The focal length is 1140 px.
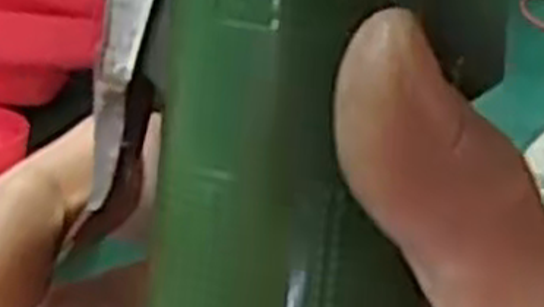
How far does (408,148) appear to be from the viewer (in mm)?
137

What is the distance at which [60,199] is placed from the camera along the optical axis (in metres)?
0.178

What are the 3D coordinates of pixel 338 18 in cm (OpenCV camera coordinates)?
(0.9, -1.8, 14.7)

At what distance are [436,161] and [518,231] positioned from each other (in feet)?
0.055

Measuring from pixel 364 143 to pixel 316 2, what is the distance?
21 millimetres

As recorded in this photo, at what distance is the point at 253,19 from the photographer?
0.488ft

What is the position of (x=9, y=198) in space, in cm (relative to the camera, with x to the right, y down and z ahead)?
(-3.9, 0.7, 17.2)

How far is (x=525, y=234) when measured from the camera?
0.483 feet

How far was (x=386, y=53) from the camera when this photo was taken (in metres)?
0.135

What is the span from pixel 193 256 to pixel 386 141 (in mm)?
39

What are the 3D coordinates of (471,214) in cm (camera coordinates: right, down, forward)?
(2.5, 0.8, 14.2)

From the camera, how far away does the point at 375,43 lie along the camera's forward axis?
0.443ft

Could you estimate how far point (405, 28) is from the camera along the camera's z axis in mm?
138

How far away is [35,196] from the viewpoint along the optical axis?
0.174m

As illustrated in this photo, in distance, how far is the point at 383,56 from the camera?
135 mm

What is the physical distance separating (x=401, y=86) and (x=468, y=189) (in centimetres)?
1.6
